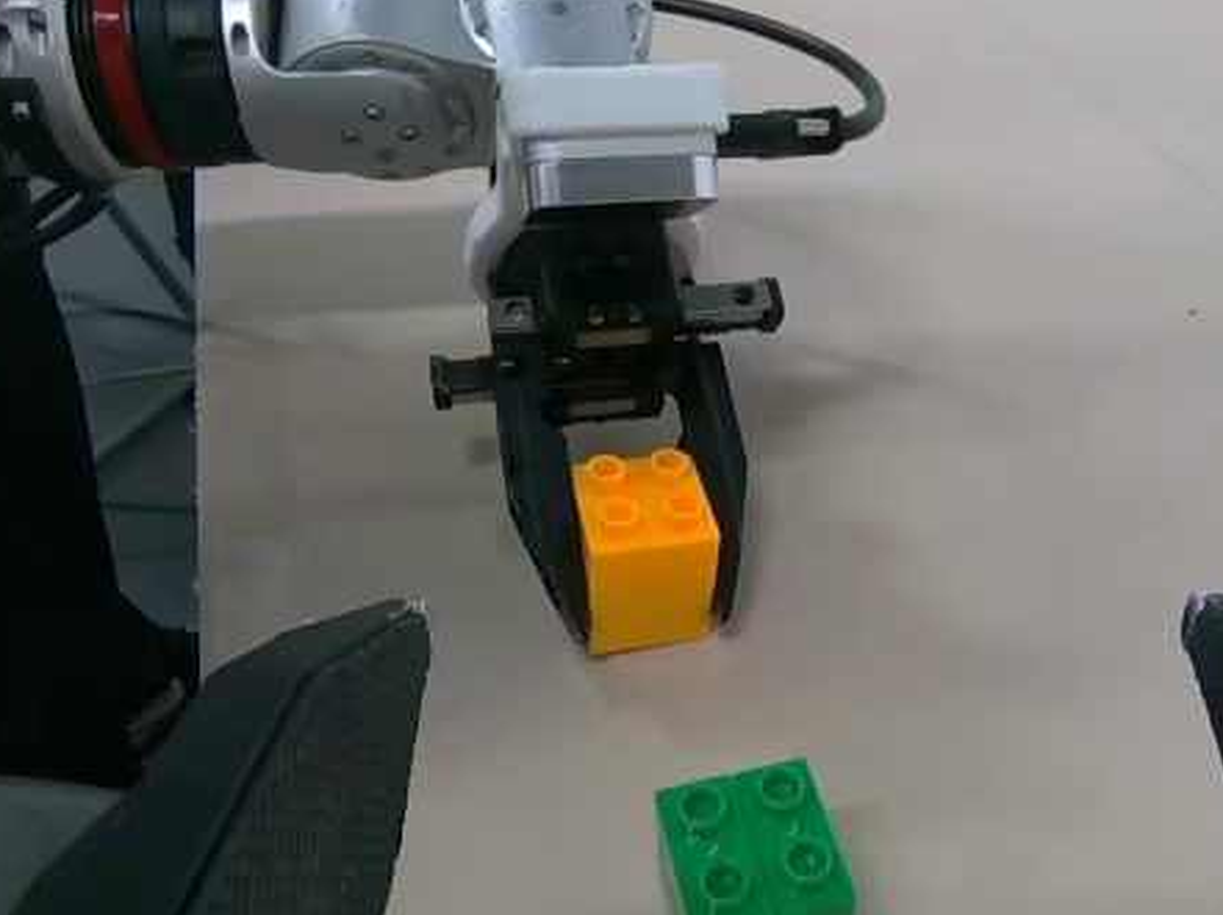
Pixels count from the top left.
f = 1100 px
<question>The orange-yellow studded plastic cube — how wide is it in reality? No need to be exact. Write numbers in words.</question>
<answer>three centimetres</answer>
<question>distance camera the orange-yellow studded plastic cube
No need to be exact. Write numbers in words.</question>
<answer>twenty-six centimetres</answer>
